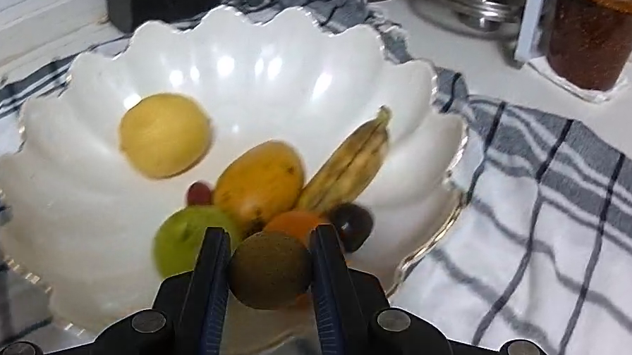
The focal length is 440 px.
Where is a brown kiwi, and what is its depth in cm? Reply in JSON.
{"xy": [269, 268], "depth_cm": 10.7}
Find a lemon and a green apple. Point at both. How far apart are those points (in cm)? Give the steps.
Lemon: pixel (164, 134), depth ≈ 27.0 cm
Green apple: pixel (185, 239), depth ≈ 20.8 cm
Offset in the image plane ≈ 5.6 cm
Depth offset = 27.0 - 20.8 = 6.2 cm
Straight-line distance = √(offset in the image plane² + depth offset²) = √(5.6² + 6.2²) = 8.4 cm
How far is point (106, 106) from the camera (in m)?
0.325
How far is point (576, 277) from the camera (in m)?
0.212
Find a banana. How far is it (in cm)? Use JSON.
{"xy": [350, 163], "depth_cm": 25.6}
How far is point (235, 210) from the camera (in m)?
0.236
